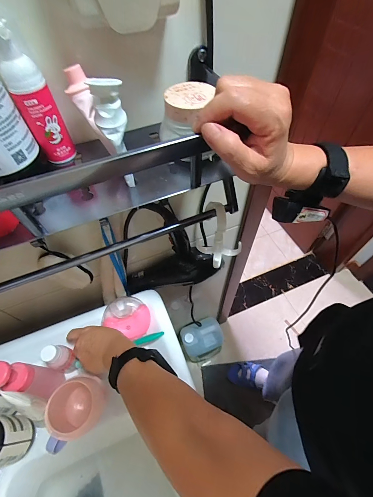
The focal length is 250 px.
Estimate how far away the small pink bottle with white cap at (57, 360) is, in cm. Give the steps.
Endpoints: (40, 354), (80, 366)
Real size ~ 8.4 cm
Size in pixels = sqrt((80 - 40)**2 + (366 - 354)**2) = 42 px
Distance = focal length * real size / size in pixels = 250 * 8.4 / 42 = 50.0 cm
